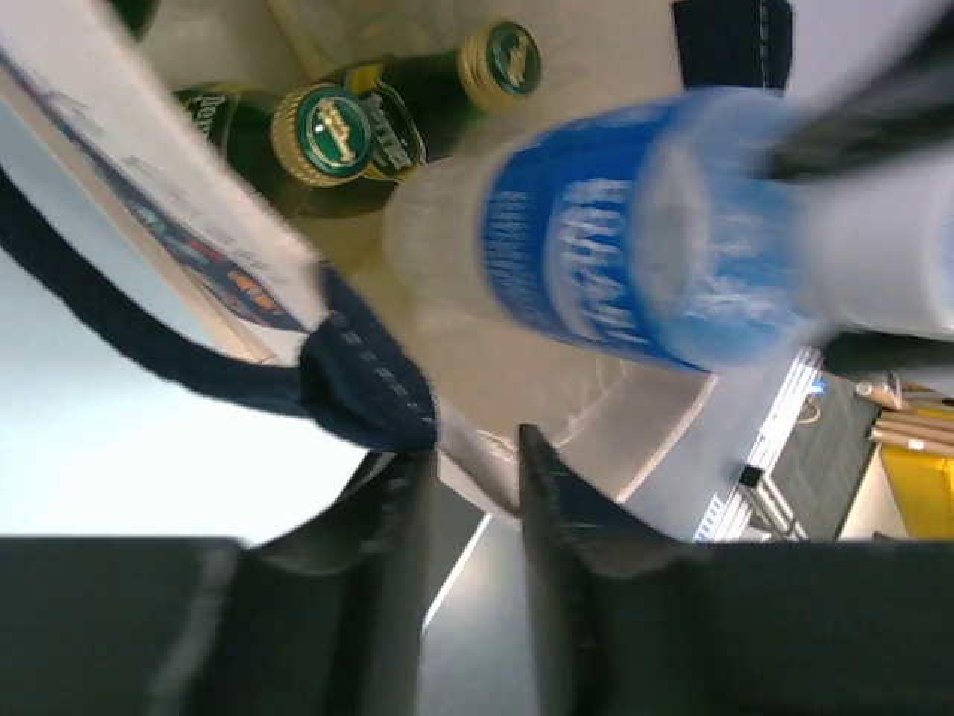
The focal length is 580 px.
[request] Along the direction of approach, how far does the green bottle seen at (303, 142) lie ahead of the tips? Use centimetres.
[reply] 7.1 cm.
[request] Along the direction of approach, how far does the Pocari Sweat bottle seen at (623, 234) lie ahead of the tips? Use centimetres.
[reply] 1.0 cm.
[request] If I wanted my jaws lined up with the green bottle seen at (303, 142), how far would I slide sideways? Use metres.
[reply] Left by 0.049 m.
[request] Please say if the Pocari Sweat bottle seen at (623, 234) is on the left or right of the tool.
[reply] Right.
